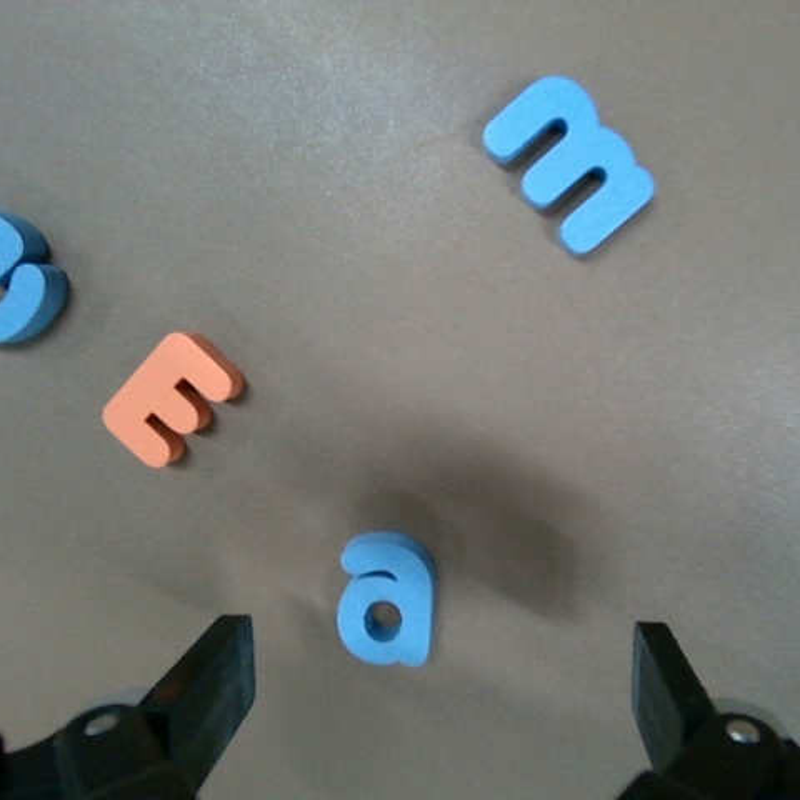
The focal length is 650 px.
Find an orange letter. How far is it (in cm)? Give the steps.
Pixel: (159, 404)
Opposite edges: (127, 445), (215, 350)
Size in pixels = sqrt((215 - 127)^2 + (445 - 350)^2) = 129 px
Physical size: about 3.2 cm
Depth = focal length * physical size / size in pixels = 650 * 3.2 / 129 = 16.1 cm
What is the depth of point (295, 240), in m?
0.16
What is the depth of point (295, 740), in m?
0.18
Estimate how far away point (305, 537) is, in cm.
17.0
